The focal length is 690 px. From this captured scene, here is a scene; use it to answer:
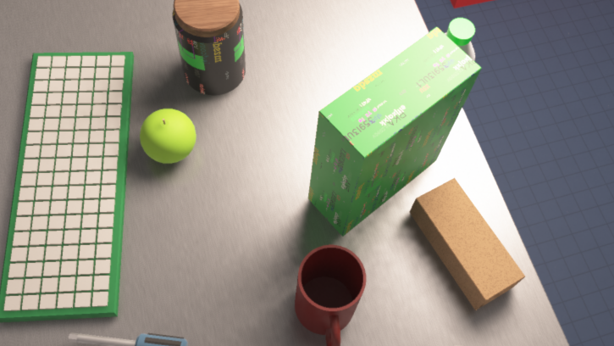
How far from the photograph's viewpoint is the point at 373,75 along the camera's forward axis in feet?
2.278

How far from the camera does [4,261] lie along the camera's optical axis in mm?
803

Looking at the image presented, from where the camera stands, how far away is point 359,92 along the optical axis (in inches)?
26.95

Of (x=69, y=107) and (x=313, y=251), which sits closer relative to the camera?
(x=313, y=251)

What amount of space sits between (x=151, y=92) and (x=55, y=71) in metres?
0.125

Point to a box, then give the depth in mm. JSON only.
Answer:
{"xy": [388, 129], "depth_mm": 668}

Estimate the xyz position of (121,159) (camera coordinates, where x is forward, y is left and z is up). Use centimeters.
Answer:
(86.5, 23.1, 1.6)

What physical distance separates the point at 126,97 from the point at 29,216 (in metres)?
0.193

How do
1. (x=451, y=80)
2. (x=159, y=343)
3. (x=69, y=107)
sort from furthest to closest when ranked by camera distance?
(x=69, y=107) > (x=159, y=343) > (x=451, y=80)

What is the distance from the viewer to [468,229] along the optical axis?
0.813 meters

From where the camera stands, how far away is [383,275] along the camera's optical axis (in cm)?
83.1

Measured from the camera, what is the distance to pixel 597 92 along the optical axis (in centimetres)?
174.0

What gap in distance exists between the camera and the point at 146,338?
0.759m

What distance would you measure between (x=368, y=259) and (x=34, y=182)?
0.416 metres

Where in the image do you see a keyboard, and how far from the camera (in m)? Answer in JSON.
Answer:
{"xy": [69, 190], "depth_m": 0.844}

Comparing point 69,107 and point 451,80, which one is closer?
point 451,80

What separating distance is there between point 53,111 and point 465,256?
544mm

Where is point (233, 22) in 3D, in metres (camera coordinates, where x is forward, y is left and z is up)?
(0.814, 0.087, 0.178)

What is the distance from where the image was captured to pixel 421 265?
838mm

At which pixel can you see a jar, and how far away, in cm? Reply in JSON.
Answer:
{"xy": [210, 36], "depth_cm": 81.2}
